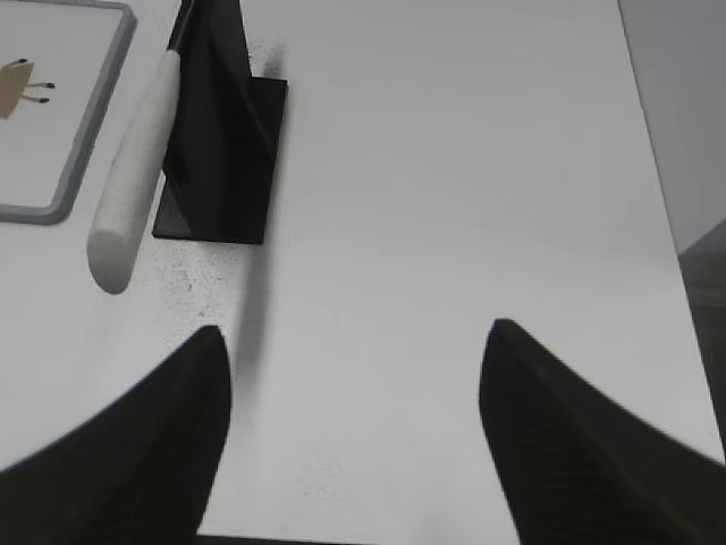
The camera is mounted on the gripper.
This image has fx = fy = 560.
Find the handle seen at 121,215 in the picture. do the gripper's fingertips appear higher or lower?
lower

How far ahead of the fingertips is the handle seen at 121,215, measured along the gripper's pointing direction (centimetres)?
12.6

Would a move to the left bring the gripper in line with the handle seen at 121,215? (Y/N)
Y

